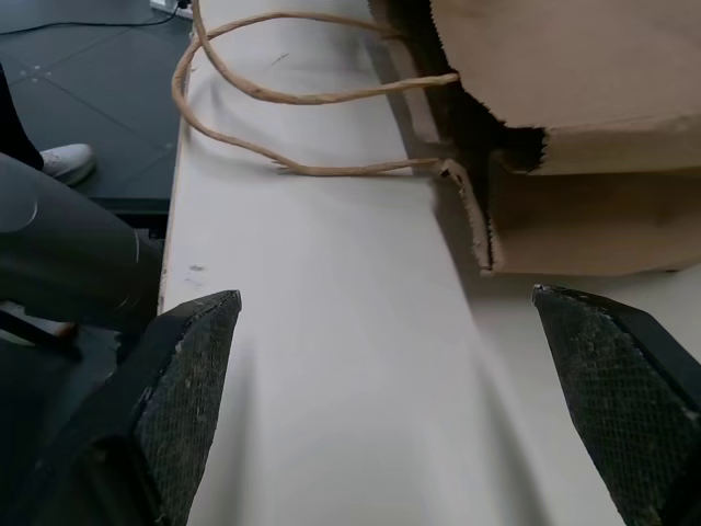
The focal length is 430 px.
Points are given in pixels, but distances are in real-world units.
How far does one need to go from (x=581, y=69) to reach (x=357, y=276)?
103 mm

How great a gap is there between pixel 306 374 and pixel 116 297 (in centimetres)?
30.3

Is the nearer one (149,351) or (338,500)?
(149,351)

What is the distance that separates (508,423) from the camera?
0.134 m

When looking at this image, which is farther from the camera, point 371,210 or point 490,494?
point 371,210

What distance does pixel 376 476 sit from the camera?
0.121m

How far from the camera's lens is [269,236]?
166mm

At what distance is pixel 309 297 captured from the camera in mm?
153

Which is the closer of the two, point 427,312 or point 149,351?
point 149,351

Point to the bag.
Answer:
(597, 225)

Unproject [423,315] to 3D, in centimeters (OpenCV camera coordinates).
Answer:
(2.8, 1.9, 15.4)

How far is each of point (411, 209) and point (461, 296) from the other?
0.142 feet

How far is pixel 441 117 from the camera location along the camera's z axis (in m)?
0.195

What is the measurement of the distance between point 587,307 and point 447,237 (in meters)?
0.093

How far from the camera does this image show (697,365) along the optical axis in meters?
0.066

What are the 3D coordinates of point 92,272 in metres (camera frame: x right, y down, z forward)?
(-0.203, 0.008, 0.344)

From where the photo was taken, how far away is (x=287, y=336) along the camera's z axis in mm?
143

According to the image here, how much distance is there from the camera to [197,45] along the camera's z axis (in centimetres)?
20.4
